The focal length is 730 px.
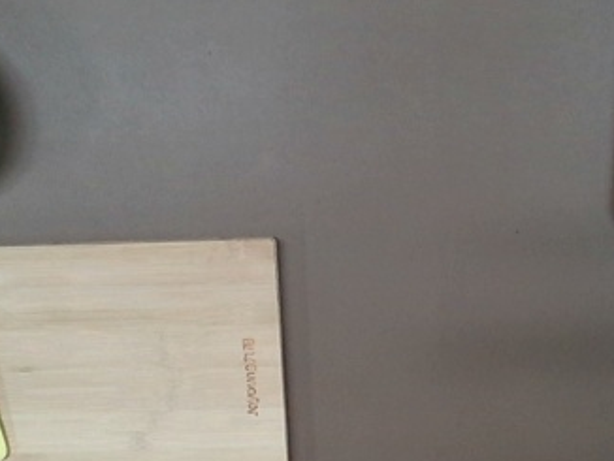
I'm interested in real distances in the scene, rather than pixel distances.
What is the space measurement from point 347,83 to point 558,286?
24.4cm

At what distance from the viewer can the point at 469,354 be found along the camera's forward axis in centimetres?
61.7

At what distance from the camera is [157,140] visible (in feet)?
2.033

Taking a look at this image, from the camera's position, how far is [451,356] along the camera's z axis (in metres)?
0.619

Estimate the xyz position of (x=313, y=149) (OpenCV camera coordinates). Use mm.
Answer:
(6, -65, 609)

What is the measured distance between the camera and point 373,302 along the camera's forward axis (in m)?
0.619

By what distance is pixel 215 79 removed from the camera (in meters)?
0.610

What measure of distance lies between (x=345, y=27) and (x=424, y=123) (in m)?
0.098

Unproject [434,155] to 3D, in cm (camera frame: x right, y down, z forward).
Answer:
(10.5, -6.1, 60.2)

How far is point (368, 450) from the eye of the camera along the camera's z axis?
0.634 m

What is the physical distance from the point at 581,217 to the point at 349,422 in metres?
0.265

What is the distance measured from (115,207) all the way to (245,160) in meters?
0.117

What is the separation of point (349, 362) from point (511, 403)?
14.7cm

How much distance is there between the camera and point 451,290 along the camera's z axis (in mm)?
612

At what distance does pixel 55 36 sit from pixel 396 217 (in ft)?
1.024

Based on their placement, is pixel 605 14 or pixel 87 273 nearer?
pixel 605 14

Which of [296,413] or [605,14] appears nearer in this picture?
[605,14]

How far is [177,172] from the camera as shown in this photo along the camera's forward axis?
62.1 cm

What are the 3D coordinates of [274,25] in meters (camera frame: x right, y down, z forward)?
(-0.025, -0.162, 0.601)

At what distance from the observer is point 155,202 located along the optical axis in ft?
2.051
